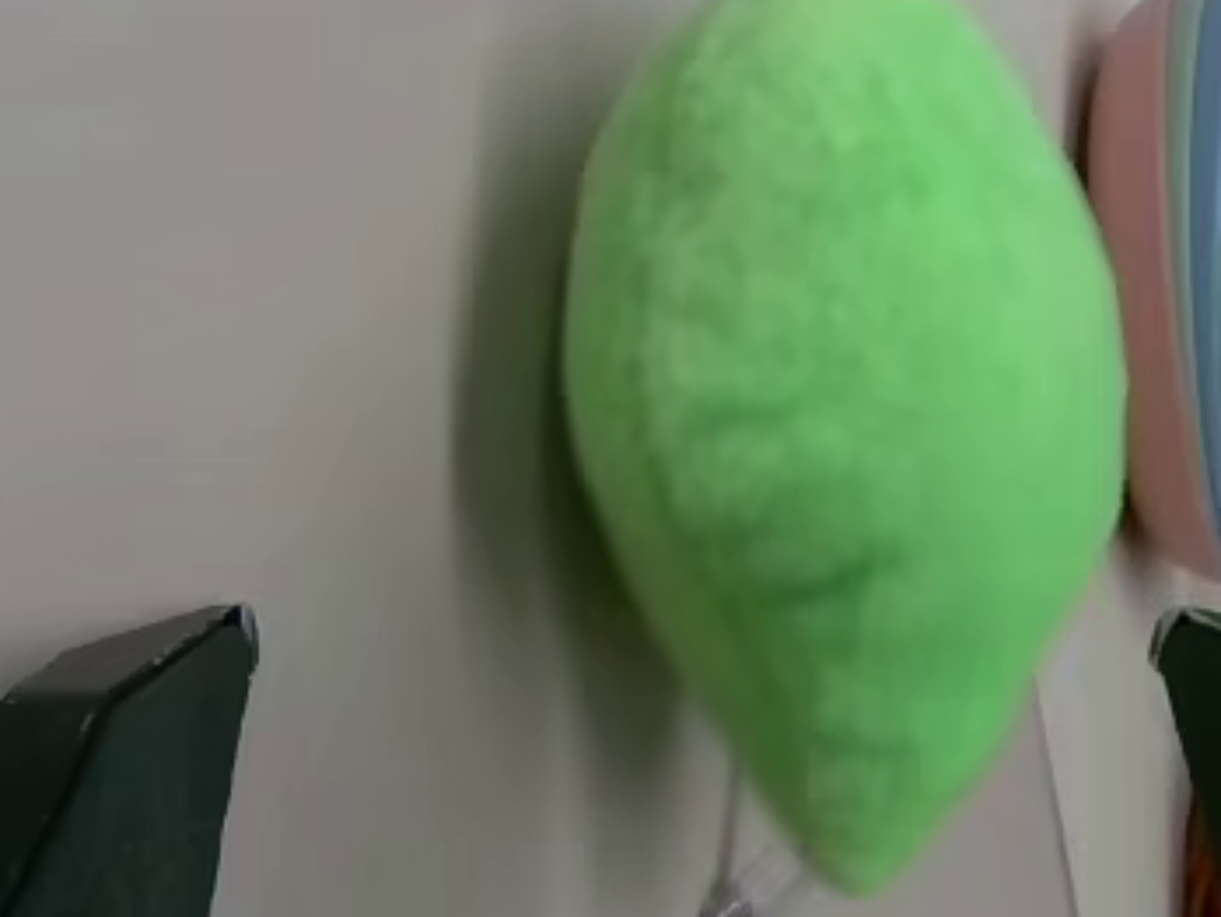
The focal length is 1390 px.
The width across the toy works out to 0.06 m.
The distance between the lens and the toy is 0.12 m.
